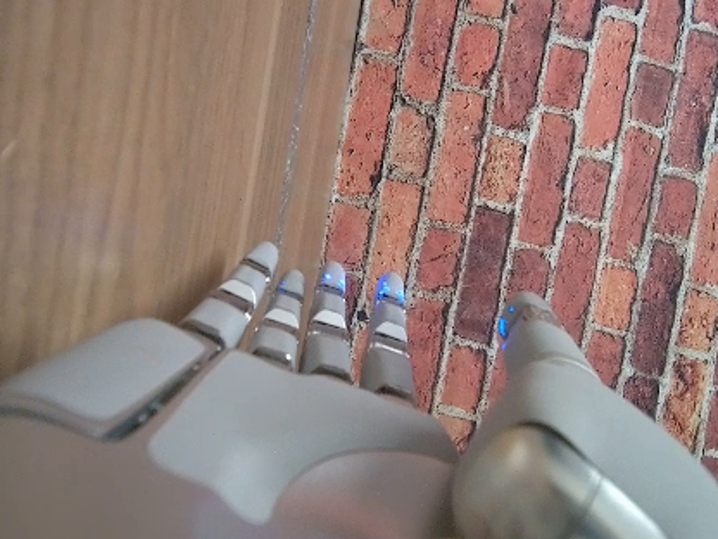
Q1. Find the distance between the surface at (x=342, y=152) and the camera.
[A] 99.4 cm [B] 56.6 cm
A1. [B] 56.6 cm

Q2. Does the surface at (x=413, y=317) fall at a range of less than 100 cm from the camera?
[A] No [B] Yes
A2. [B] Yes

Q3. Nearer to camera: the surface at (x=102, y=126), or the surface at (x=525, y=71)?
[A] the surface at (x=102, y=126) [B] the surface at (x=525, y=71)
A3. [A] the surface at (x=102, y=126)

